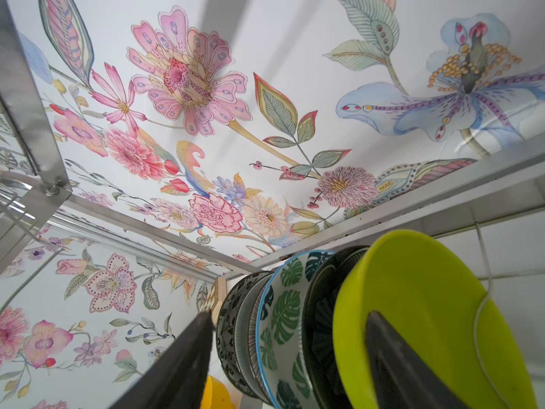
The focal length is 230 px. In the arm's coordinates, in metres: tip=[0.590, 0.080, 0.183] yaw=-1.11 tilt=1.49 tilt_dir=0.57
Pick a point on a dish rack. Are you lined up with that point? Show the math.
Dish rack: pixel (540, 176)
Where the gripper would land if lowered vertically: (346, 349)
Gap right in the image ~ 0.112 m
Gap up in the image ~ 0.068 m
Image right, in the arm's axes = (cos(yaw), sin(yaw)) = (cos(-1.11), sin(-1.11)) = (0.445, -0.896)
Image up, in the arm's axes = (-sin(yaw), cos(yaw)) = (0.896, 0.445)
Move = gap right * image right + gap up * image up = 0.112 * (0.445, -0.896) + 0.068 * (0.896, 0.445) = (0.111, -0.070) m
Goal = tip + move = (0.590, 0.080) + (0.111, -0.070) = (0.701, 0.010) m
Distance to move = sqrt(0.111**2 + (-0.070)**2) = 0.131 m
Lined up (within 0.02 m)? 0.131 >= 0.02, so no
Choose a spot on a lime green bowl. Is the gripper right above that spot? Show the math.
Lime green bowl: pixel (431, 293)
Where the gripper would land if lowered vertically: (346, 349)
Gap right in the image ~ 0.025 m
Gap up in the image ~ 0.038 m
Image right, in the arm's axes = (cos(yaw), sin(yaw)) = (cos(-1.11), sin(-1.11)) = (0.445, -0.896)
Image up, in the arm's axes = (-sin(yaw), cos(yaw)) = (0.896, 0.445)
Move = gap right * image right + gap up * image up = 0.025 * (0.445, -0.896) + 0.038 * (0.896, 0.445) = (0.045, -0.005) m
Goal = tip + move = (0.590, 0.080) + (0.045, -0.005) = (0.635, 0.075) m
Distance to move = sqrt(0.045**2 + (-0.005)**2) = 0.045 m
Lined up (within 0.02 m)? 0.045 >= 0.02, so no
